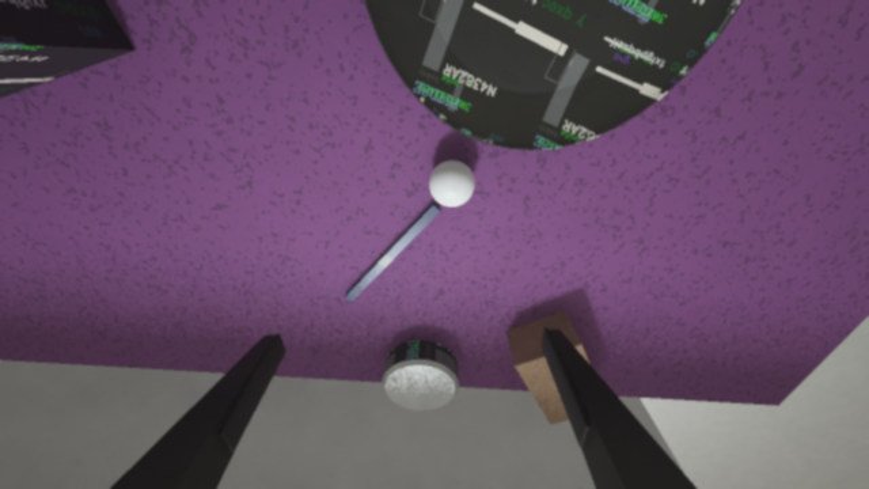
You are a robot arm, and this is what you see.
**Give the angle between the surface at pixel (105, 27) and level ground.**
90°.

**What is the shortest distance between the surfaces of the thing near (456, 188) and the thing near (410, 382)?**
6.7 in.

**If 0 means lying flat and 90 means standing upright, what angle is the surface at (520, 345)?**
90°.

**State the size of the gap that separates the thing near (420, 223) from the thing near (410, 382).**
3.1 in.

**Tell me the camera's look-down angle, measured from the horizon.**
60°.

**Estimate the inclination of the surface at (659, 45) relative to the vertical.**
69°.

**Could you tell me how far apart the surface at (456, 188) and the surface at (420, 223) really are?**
2.3 in.

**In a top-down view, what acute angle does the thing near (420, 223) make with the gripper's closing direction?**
47°.

